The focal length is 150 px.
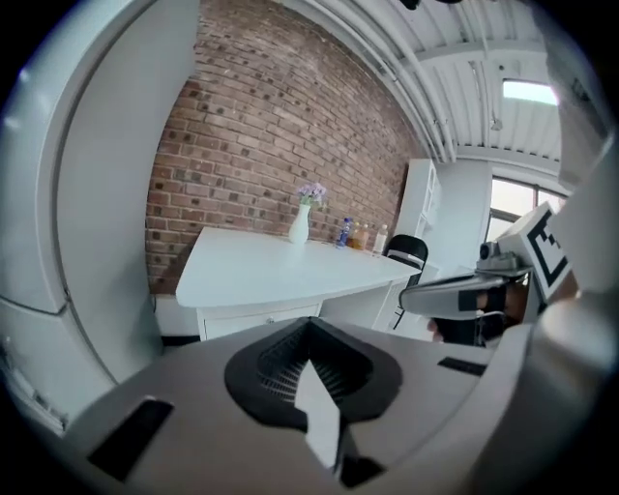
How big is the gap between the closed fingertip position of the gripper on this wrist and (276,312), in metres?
0.27

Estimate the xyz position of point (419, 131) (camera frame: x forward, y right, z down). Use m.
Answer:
(1.490, 1.582, -1.677)

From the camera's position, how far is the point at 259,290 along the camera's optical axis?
256mm

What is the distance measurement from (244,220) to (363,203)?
0.99 metres

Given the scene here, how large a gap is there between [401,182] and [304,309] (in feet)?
6.15

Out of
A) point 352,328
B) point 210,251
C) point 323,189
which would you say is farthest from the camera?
point 323,189

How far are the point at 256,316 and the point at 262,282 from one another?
9.7 cm

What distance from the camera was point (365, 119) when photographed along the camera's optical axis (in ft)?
3.20

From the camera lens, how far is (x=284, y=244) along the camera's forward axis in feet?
2.25

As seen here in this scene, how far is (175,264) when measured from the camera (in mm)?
593

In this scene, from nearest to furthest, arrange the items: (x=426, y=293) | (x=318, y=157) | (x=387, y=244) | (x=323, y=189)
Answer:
1. (x=426, y=293)
2. (x=323, y=189)
3. (x=318, y=157)
4. (x=387, y=244)

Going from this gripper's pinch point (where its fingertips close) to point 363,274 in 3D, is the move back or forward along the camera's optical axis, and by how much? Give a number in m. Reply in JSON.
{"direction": "forward", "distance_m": 0.396}

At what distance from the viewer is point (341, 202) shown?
1091mm

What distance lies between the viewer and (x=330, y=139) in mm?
871

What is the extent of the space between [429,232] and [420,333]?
1.59 m

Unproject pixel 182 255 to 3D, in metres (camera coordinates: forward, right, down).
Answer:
(0.606, -0.647, 0.047)

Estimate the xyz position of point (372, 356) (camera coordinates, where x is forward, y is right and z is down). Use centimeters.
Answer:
(5.2, 2.7, 4.8)

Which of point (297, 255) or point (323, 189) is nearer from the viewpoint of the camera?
point (297, 255)

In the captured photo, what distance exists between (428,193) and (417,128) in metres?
1.06

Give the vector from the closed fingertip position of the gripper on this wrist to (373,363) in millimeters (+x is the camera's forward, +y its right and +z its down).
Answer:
(-63, 18, -5)

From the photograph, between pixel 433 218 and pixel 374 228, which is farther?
pixel 433 218

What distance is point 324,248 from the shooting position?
2.690 ft

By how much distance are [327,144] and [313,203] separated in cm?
49.4

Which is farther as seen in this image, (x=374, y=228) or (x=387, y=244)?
(x=387, y=244)

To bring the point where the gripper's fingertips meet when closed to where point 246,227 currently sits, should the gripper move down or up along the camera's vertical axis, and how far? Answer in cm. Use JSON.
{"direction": "up", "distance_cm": 15.7}

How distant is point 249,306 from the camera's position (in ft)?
0.96

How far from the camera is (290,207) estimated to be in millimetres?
873
